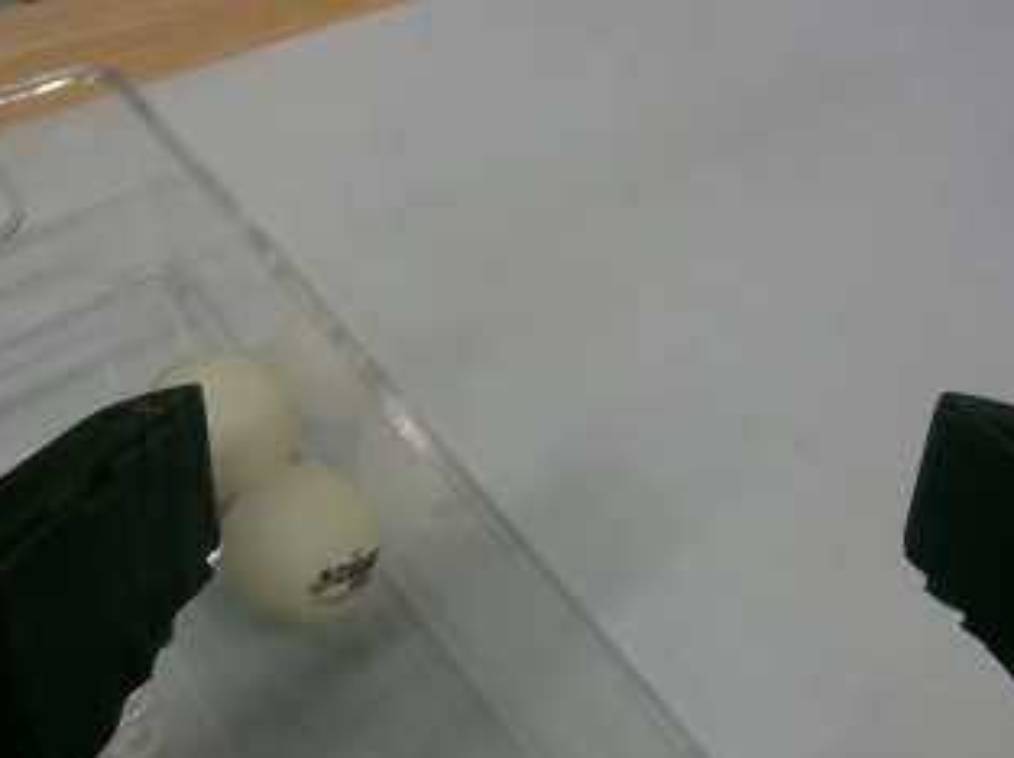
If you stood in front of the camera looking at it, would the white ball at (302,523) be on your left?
no

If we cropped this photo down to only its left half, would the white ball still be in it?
yes

